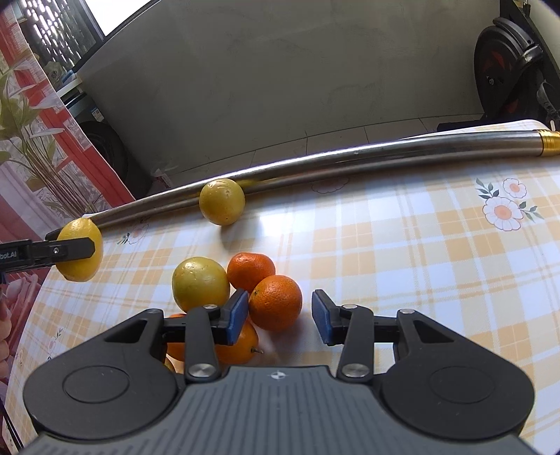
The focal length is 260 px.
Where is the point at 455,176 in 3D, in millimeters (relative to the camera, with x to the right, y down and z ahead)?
(164, -51, 198)

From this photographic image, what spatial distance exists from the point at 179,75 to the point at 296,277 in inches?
51.63

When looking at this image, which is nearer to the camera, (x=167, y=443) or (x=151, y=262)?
(x=167, y=443)

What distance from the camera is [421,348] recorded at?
6.1 centimetres

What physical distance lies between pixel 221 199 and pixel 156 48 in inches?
49.70

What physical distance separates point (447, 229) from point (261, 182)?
0.186m

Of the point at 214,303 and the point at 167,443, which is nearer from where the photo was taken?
the point at 167,443

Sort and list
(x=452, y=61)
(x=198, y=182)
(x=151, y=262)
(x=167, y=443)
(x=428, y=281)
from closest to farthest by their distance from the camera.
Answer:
(x=167, y=443), (x=428, y=281), (x=151, y=262), (x=198, y=182), (x=452, y=61)

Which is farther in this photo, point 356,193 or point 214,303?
point 356,193

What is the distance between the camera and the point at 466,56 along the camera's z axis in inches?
29.32

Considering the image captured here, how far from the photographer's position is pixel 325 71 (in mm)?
1000

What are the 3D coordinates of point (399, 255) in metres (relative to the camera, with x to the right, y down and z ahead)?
(0.088, 0.017, 0.175)

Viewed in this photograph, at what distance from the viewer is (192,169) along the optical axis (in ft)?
5.041

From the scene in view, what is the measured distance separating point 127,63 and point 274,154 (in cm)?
97.8

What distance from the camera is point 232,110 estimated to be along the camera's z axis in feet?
4.001

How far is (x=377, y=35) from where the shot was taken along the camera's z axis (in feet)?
2.676

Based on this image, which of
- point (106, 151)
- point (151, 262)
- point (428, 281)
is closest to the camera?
point (428, 281)

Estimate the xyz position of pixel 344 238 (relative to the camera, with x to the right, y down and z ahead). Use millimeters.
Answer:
(53, 5, 204)

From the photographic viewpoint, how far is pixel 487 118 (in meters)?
0.755

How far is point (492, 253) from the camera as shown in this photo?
0.464 feet

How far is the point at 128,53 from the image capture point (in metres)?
0.967

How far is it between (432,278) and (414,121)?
1.210m

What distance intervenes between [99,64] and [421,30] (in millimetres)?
1652
